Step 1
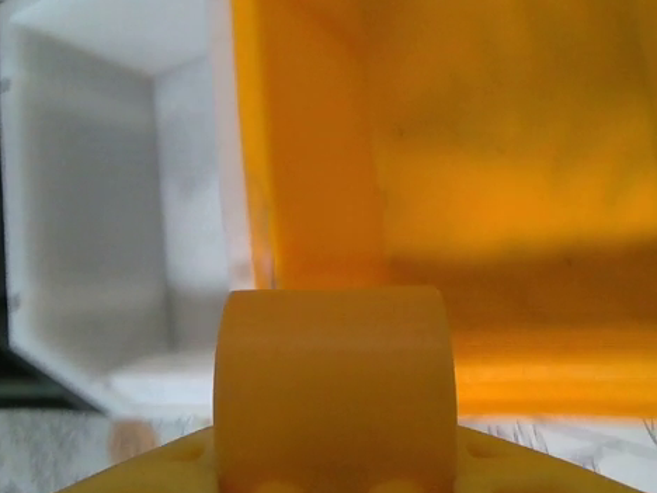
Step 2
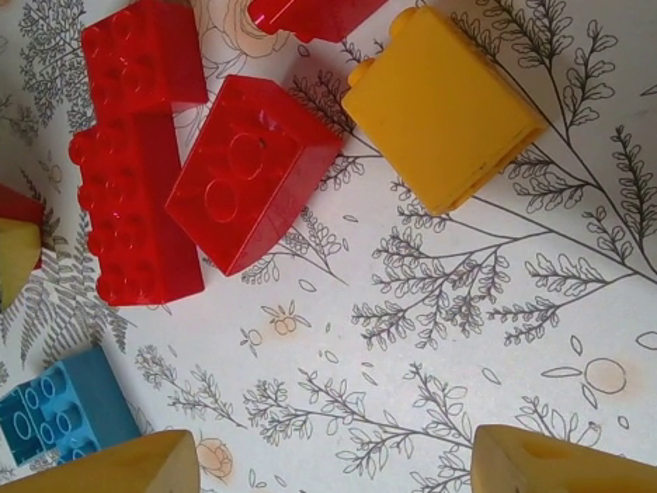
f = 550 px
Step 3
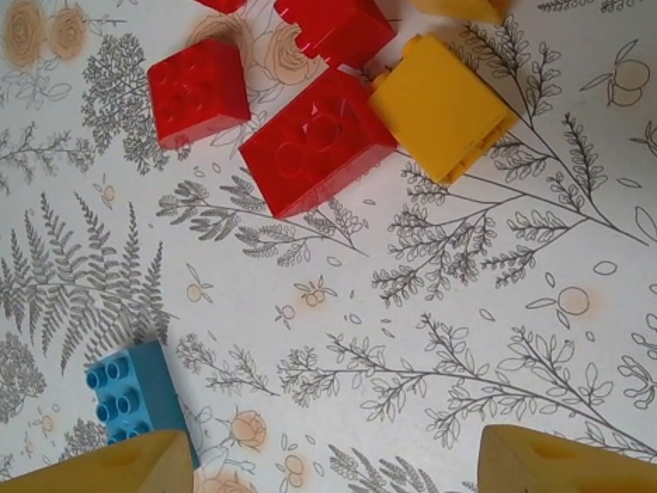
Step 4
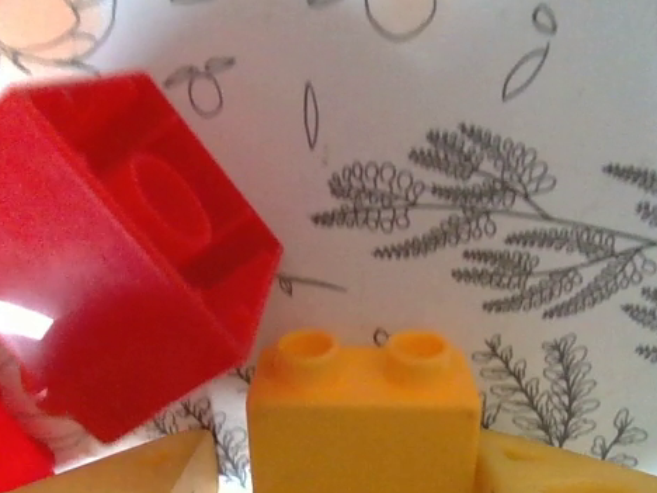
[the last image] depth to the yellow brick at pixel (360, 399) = 2.9 inches.
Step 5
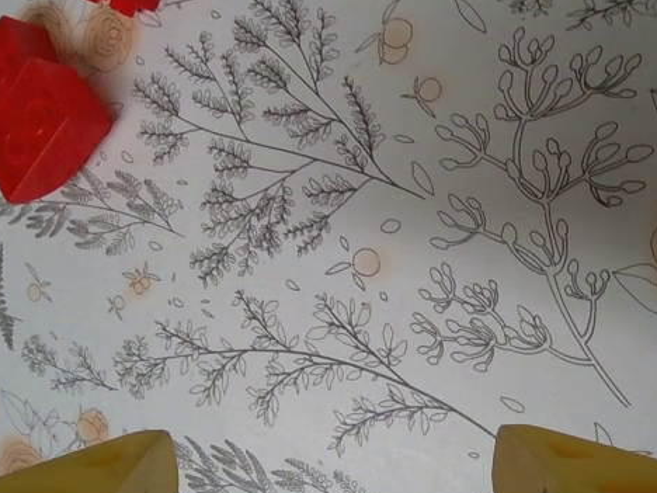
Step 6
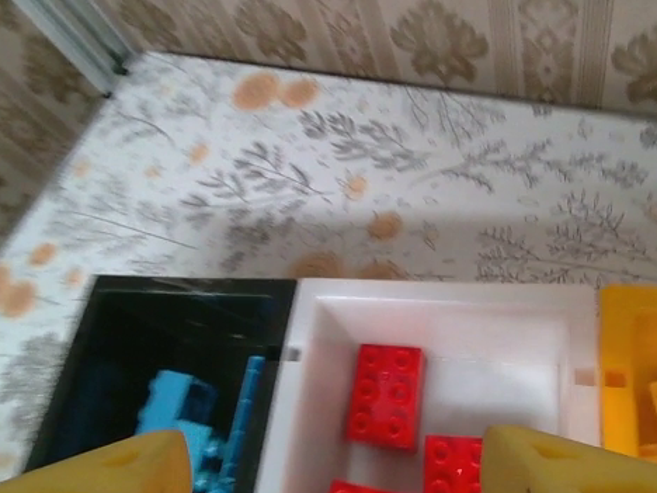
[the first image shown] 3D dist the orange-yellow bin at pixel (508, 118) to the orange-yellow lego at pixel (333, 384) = 6.2 inches.
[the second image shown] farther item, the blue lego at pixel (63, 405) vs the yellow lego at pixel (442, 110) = The blue lego.
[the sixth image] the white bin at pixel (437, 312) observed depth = 9.0 inches.
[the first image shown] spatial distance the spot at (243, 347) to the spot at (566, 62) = 6.7 inches.
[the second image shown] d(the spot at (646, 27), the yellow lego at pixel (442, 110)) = 1.8 inches.
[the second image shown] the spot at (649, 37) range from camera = 4.5 inches.
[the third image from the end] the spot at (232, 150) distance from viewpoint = 3.0 inches.
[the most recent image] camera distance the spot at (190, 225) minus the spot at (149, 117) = -2.9 inches.
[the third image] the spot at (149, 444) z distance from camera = 3.3 inches.
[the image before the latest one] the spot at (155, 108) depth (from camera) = 8.1 inches.
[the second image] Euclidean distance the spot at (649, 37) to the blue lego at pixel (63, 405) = 9.4 inches.
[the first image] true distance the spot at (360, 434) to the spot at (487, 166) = 6.0 inches.
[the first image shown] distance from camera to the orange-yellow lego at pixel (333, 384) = 2.8 inches.
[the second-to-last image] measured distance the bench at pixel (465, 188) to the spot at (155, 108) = 4.8 inches.
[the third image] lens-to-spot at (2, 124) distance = 12.7 inches.
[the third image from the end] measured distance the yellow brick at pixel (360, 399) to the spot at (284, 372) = 0.4 inches.
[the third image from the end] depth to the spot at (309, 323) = 3.4 inches.
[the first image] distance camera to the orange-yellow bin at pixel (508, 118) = 7.8 inches.
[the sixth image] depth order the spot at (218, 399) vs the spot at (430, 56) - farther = The spot at (430, 56).
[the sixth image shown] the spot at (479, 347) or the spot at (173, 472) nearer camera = The spot at (173, 472).
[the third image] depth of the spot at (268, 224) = 9.0 inches.
